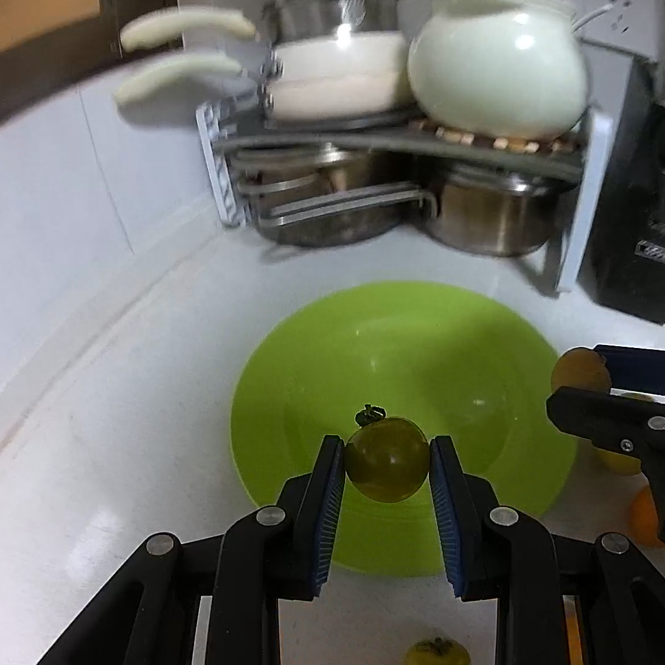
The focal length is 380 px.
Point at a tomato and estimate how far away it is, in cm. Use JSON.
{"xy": [387, 459], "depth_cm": 11.1}
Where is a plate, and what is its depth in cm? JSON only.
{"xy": [281, 389], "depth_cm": 24.2}
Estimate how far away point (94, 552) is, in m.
0.163
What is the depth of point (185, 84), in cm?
29.7
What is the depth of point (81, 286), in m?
0.283
